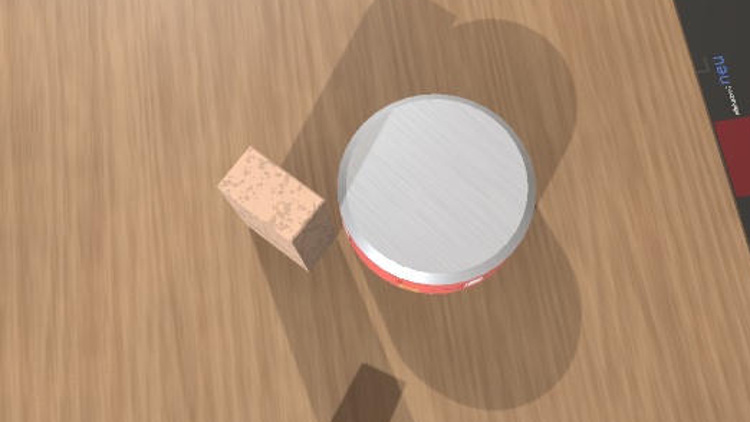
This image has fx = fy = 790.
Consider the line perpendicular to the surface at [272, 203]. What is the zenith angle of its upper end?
0 degrees

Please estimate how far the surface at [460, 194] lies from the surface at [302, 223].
2.9 inches

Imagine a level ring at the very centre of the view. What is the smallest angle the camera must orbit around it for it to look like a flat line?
76 degrees

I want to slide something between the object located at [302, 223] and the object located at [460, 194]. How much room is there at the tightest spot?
0.2 inches

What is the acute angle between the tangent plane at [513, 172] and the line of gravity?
90 degrees

